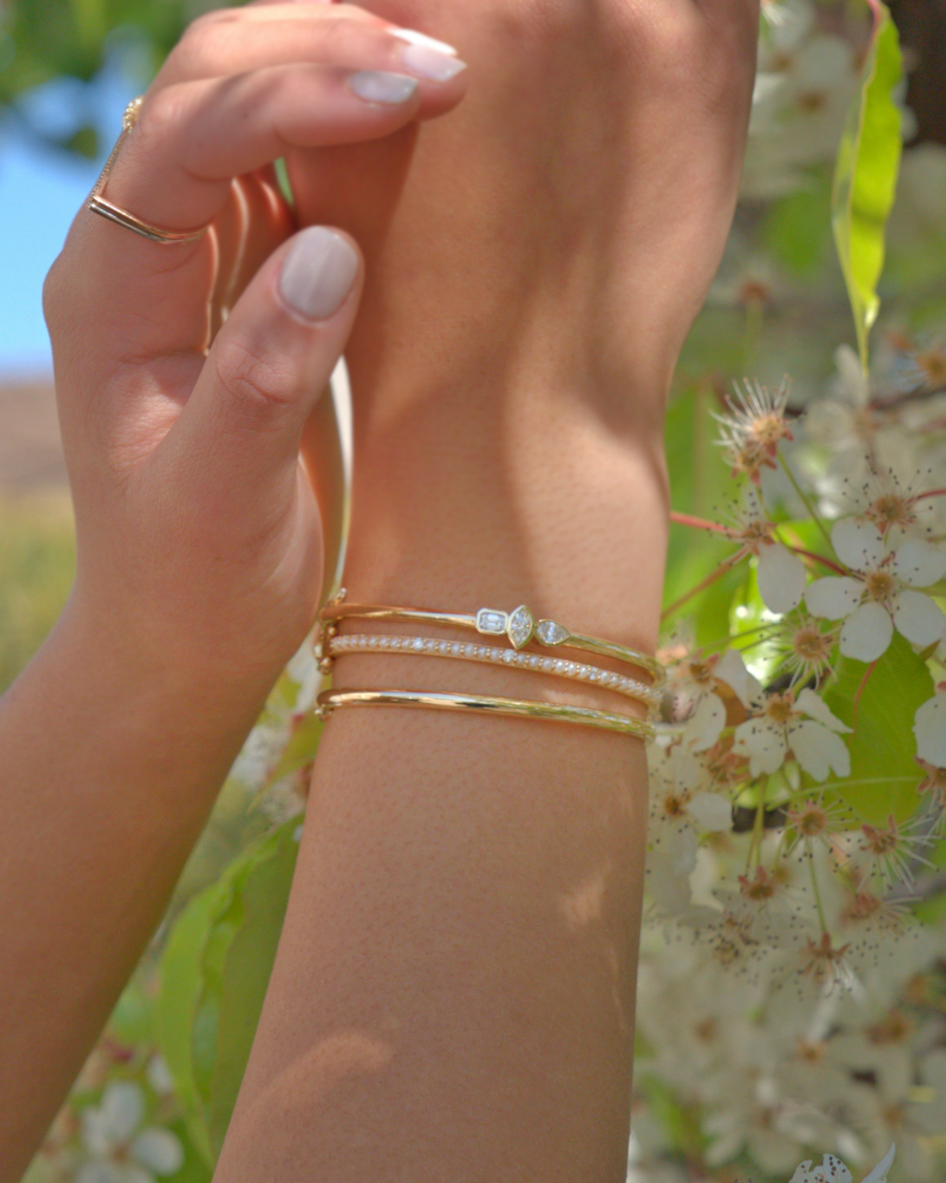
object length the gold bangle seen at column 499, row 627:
2.3 inches
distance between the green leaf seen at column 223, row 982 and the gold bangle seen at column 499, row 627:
3.7 inches
